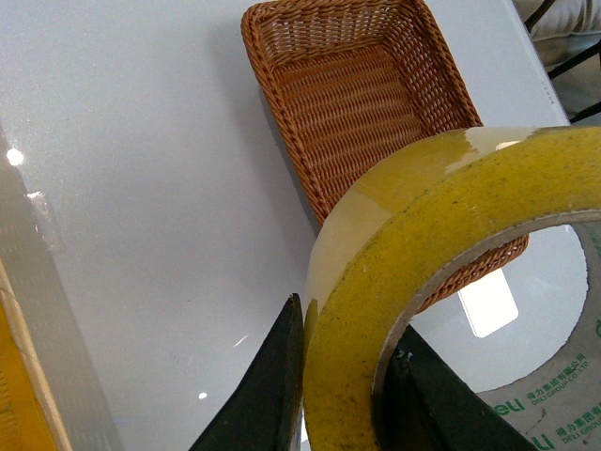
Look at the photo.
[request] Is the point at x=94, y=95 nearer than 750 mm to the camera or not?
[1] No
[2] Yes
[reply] [2] Yes
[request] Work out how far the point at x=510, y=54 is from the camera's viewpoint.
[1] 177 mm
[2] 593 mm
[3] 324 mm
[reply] [2] 593 mm
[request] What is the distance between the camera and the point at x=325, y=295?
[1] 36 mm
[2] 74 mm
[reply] [2] 74 mm
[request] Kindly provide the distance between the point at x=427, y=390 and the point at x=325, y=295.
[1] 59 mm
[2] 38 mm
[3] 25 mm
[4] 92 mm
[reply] [3] 25 mm
